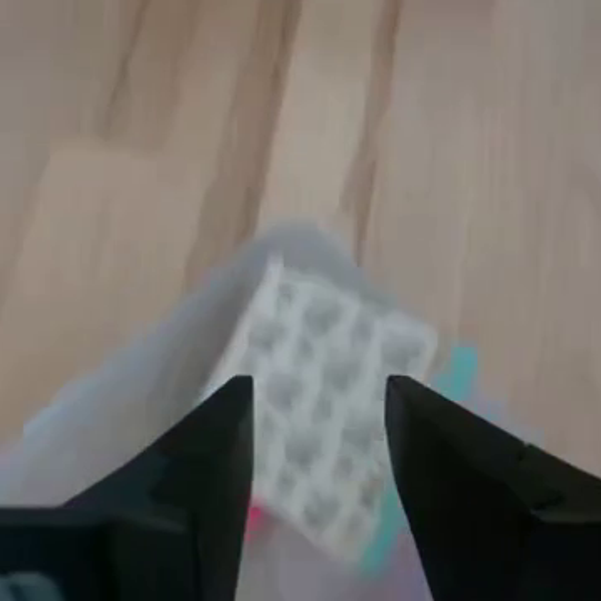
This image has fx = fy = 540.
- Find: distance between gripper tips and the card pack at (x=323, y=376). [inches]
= 2.8
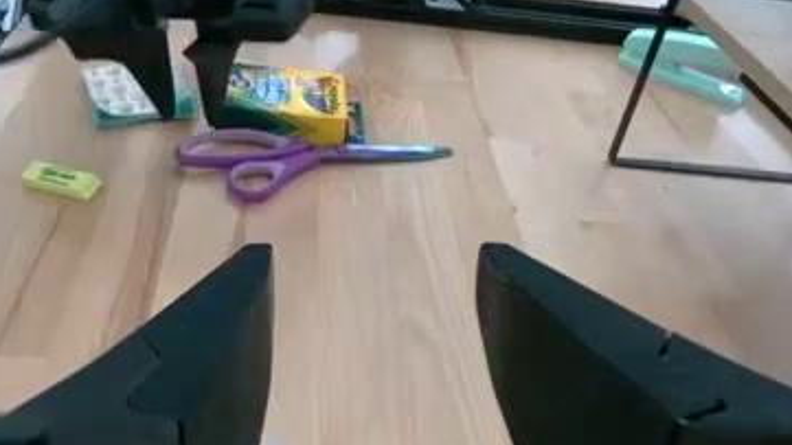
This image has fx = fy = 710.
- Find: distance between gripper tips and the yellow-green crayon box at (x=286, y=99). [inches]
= 17.0
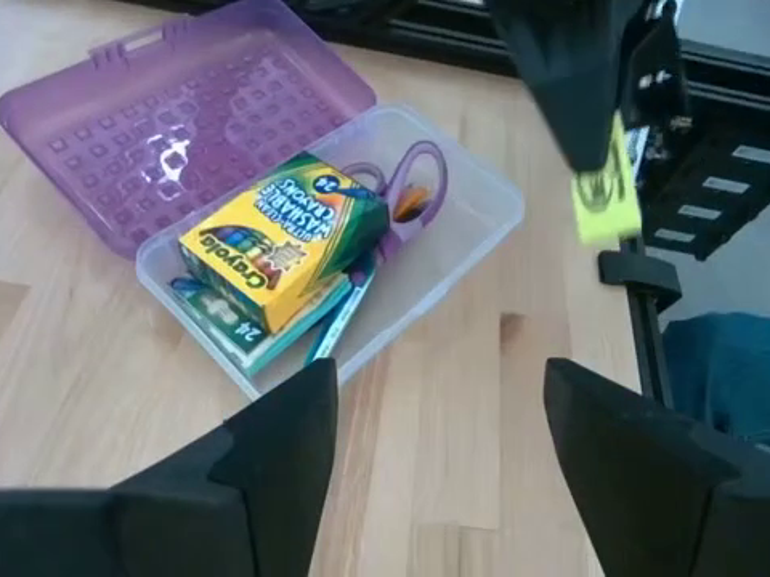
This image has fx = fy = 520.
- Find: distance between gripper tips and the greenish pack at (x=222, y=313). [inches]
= 7.7
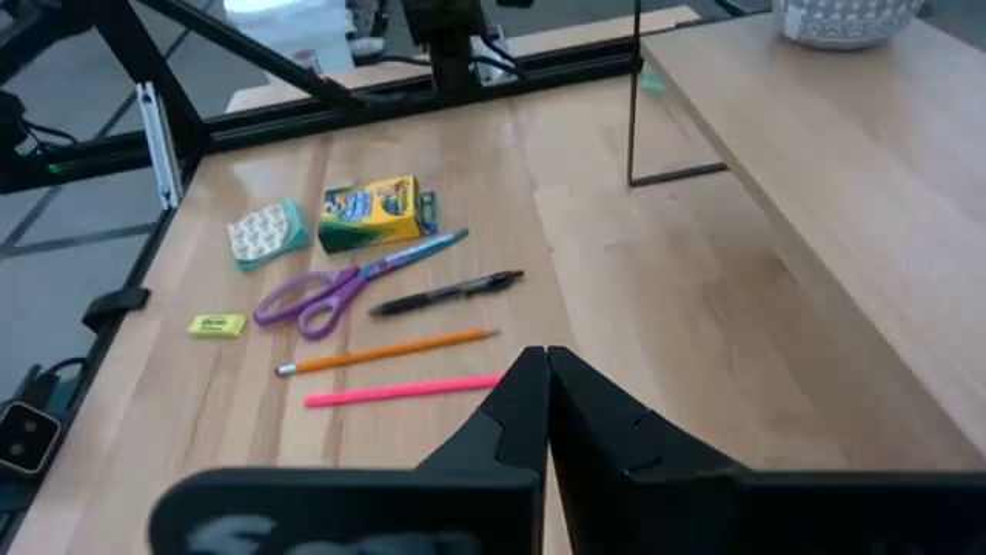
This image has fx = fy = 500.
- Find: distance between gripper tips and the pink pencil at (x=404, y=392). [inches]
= 11.3
